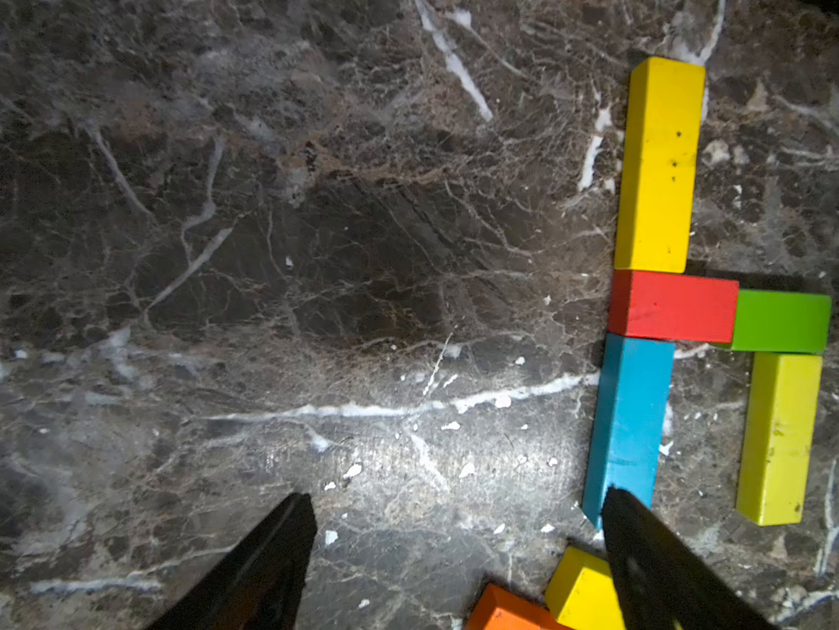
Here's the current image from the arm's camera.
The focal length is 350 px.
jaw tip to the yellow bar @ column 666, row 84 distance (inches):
7.3
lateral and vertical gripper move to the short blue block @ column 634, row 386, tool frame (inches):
3.4 to the right and 0.8 down
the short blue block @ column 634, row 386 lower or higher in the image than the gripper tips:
higher
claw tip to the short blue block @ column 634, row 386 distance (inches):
4.5
